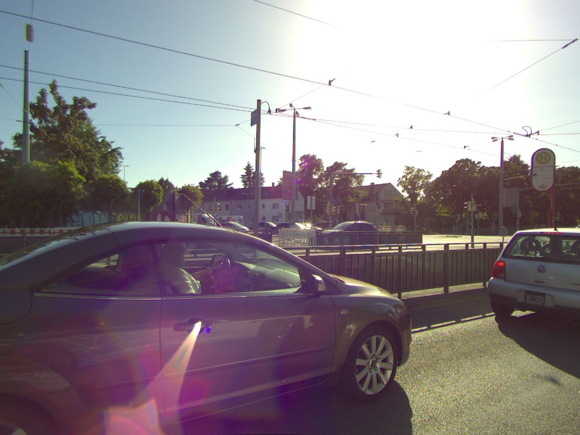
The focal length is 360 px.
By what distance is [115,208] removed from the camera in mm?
22202

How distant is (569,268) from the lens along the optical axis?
5162 millimetres

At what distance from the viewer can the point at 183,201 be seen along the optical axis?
2904 cm

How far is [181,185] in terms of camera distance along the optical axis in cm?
2939

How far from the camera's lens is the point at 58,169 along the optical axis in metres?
19.3

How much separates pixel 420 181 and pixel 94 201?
67.7 metres

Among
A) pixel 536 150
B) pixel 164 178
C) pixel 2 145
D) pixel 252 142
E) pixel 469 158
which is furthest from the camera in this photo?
pixel 469 158

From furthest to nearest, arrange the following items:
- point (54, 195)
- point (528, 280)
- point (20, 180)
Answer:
point (54, 195) → point (20, 180) → point (528, 280)

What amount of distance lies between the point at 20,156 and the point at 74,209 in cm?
376

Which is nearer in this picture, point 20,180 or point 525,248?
point 525,248

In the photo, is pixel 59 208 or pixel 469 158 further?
pixel 469 158

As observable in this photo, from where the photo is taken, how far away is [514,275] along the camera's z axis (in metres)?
5.71

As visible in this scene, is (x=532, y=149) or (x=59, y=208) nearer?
(x=532, y=149)

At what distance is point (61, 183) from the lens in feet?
63.2

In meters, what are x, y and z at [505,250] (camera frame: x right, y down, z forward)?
(3.47, 0.52, 5.97)

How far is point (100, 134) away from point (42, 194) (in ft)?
102

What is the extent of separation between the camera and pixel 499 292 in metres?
5.79

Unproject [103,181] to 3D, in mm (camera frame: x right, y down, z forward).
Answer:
(-11385, -2113, 21095)

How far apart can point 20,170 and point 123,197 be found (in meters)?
5.67

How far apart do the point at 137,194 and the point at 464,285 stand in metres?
18.0

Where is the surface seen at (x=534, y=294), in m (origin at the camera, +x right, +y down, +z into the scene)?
(3.59, 1.10, 5.47)

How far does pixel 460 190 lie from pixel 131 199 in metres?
62.0

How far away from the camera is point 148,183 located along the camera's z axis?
23849 millimetres
